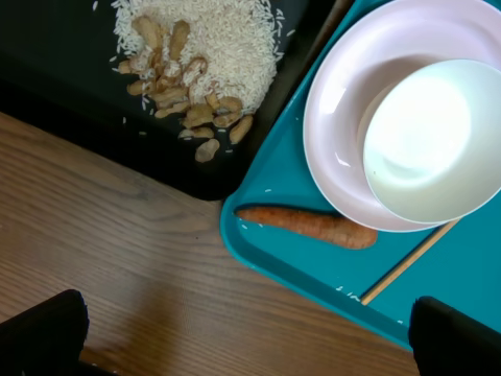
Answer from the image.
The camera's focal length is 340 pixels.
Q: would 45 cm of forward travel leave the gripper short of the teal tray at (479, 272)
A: no
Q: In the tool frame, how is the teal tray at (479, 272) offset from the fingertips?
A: 234 mm to the right, 154 mm down, 200 mm forward
